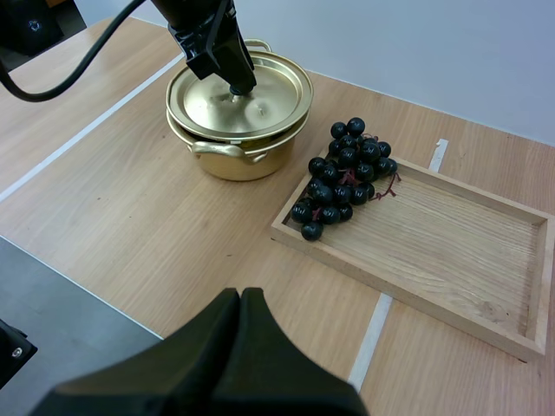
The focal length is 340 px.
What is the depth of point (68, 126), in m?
0.471
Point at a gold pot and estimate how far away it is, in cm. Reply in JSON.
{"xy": [226, 153], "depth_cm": 32.0}
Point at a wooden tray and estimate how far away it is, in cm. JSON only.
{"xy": [460, 251], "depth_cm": 34.7}
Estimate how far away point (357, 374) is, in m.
0.286
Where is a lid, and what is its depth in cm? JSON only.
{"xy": [203, 106], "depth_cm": 37.9}
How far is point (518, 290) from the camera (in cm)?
32.2
